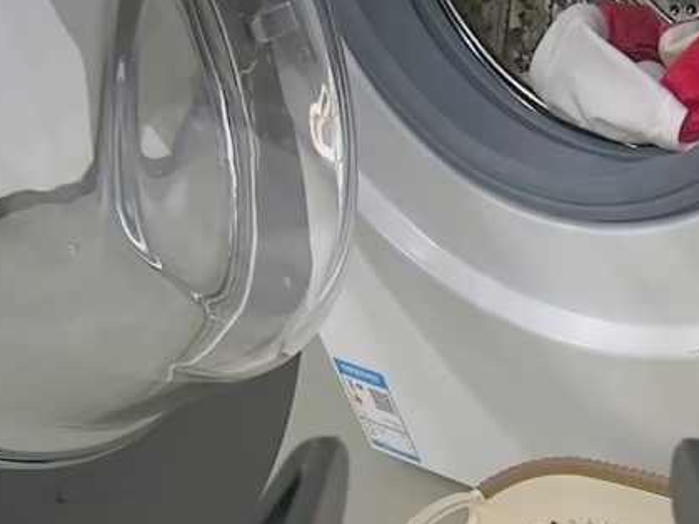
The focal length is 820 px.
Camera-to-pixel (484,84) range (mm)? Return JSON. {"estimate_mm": 518}
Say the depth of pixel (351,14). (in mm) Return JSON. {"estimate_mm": 499}
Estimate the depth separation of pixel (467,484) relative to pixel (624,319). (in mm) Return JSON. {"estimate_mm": 229}
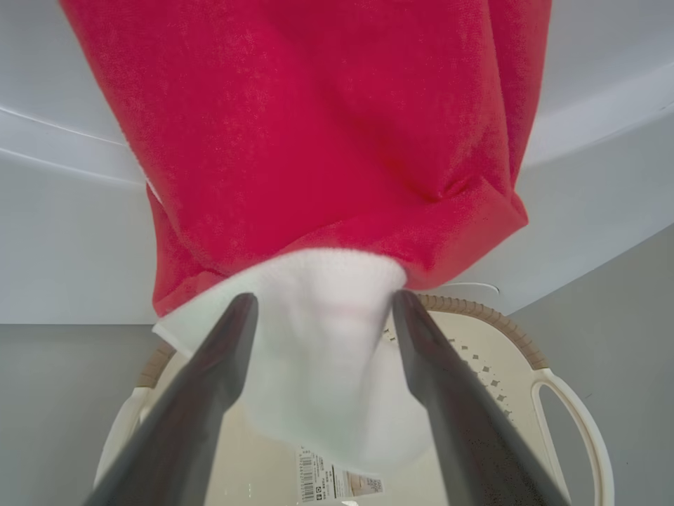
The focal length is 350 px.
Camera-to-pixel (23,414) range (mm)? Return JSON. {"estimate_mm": 284}
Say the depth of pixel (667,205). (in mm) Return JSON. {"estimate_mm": 197}
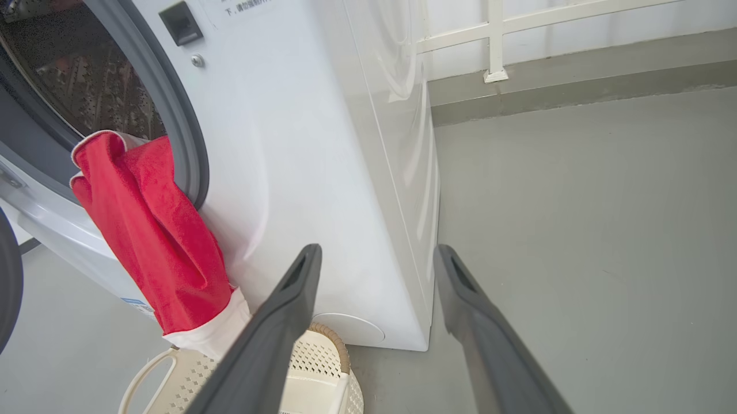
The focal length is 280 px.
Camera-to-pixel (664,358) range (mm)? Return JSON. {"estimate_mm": 327}
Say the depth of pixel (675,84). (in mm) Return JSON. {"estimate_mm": 705}
